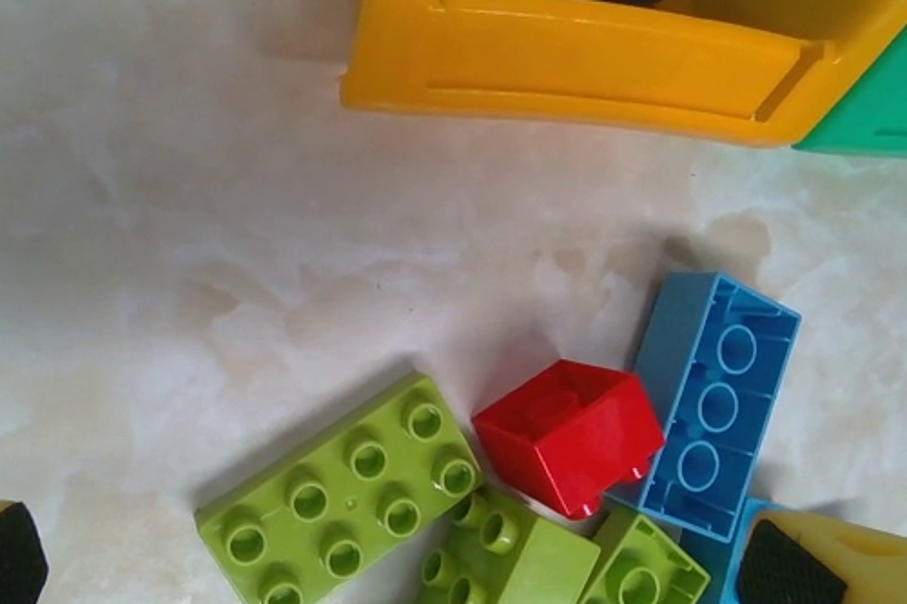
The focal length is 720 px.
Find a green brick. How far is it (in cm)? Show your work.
Pixel: (314, 519)
Opposite edges: (227, 577), (457, 429)
Size in pixels = sqrt((457 - 227)^2 + (577 - 429)^2) = 274 px
True size ≈ 6.2 cm
Depth = focal length * true size / size in pixels = 720 * 6.2 / 274 = 16.3 cm
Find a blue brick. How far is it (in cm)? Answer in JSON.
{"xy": [717, 340], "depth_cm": 18.4}
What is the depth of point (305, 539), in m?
0.16
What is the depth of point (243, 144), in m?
0.17
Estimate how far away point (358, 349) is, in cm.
17.6
